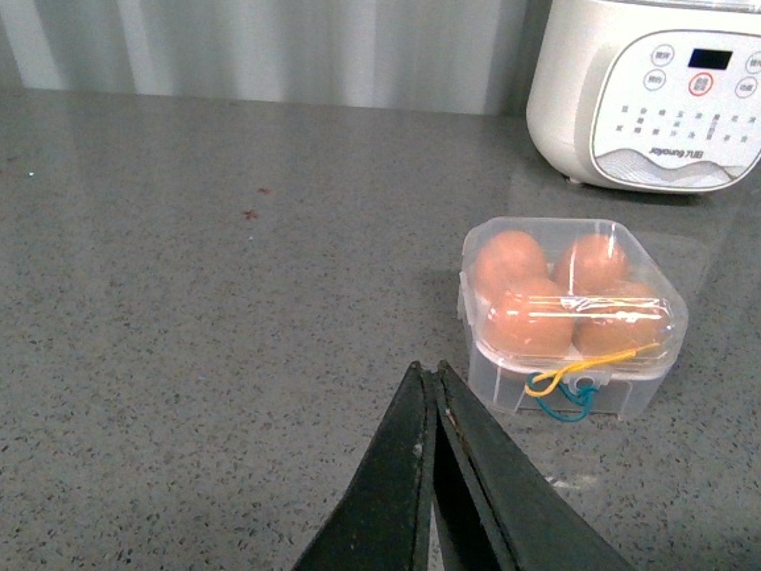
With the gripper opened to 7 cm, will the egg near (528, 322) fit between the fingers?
Yes.

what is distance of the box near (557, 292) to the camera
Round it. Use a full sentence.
The camera is separated from the box near (557, 292) by 25 cm.

